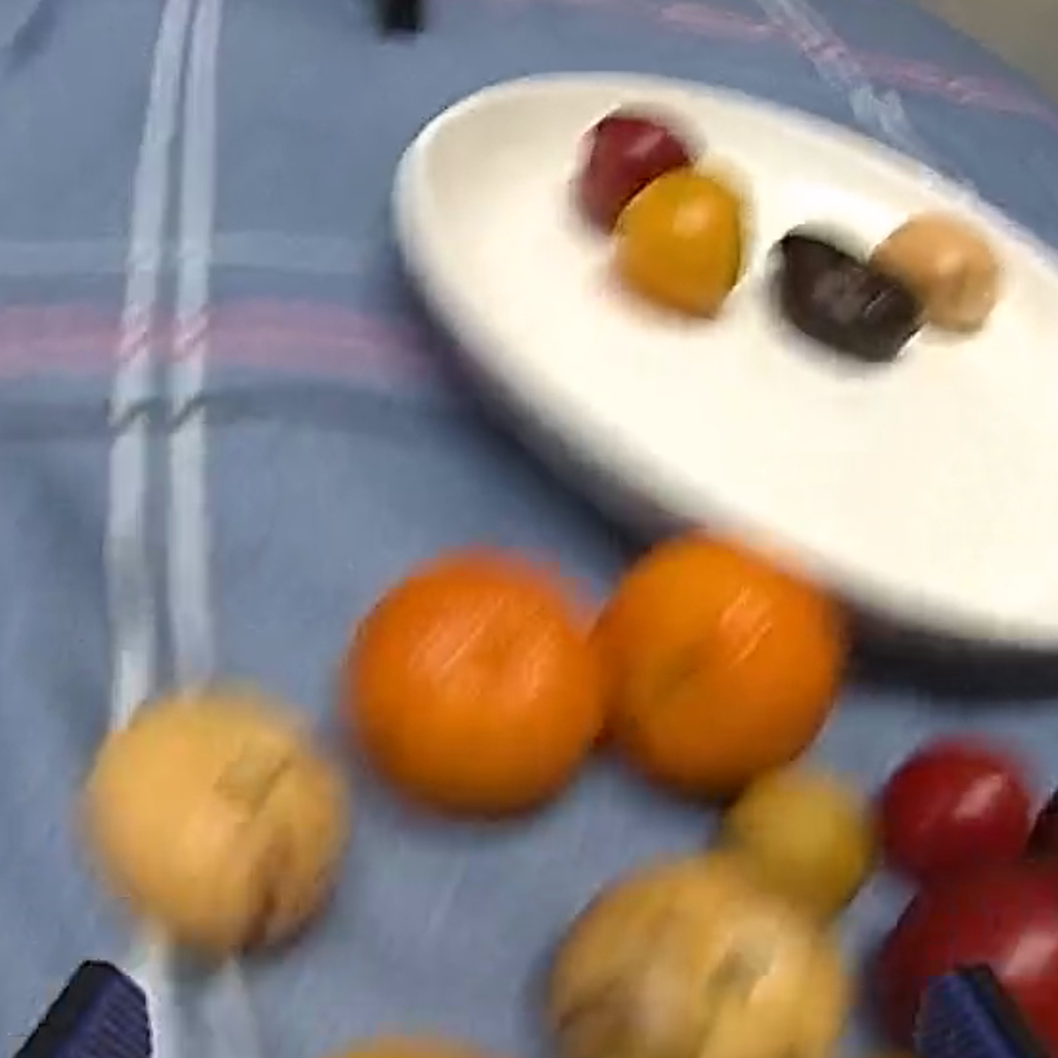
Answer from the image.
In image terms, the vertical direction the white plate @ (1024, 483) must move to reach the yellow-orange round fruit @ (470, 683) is down.
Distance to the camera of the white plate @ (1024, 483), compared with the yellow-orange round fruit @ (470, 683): farther.
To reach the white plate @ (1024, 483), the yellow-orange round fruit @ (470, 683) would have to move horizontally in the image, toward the right.
